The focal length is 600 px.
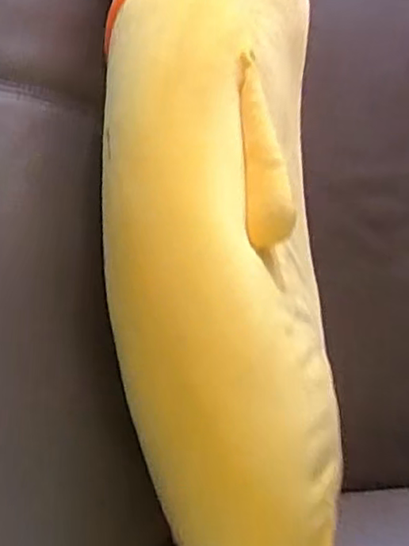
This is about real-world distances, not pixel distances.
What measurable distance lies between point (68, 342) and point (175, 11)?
1.073ft

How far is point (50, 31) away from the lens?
500 millimetres

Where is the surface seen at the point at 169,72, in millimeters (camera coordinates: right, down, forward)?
(-25, -143, 413)

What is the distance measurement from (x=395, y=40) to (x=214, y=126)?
1.437 ft

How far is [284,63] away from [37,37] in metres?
0.223

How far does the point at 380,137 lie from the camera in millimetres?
713

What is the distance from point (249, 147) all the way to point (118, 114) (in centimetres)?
9.9

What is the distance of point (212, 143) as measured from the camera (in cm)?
41.3

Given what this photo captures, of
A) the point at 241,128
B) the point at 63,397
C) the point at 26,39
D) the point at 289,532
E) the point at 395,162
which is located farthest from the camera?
the point at 395,162

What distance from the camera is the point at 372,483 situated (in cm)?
73.0

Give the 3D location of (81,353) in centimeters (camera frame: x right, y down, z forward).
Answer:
(-12.4, 7.9, 59.5)

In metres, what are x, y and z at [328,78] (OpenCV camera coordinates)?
(0.149, -0.236, 0.722)

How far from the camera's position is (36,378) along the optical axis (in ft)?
1.870

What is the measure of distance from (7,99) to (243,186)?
208mm

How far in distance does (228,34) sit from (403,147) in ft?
1.076

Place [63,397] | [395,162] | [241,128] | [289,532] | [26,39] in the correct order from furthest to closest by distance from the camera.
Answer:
1. [395,162]
2. [63,397]
3. [26,39]
4. [241,128]
5. [289,532]

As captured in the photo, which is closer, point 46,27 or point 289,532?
point 289,532

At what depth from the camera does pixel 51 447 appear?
1.833 feet

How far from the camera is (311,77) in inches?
28.10

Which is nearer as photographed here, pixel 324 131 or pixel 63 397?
pixel 63 397

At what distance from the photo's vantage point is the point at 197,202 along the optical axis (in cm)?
41.0

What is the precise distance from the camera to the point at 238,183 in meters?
0.416
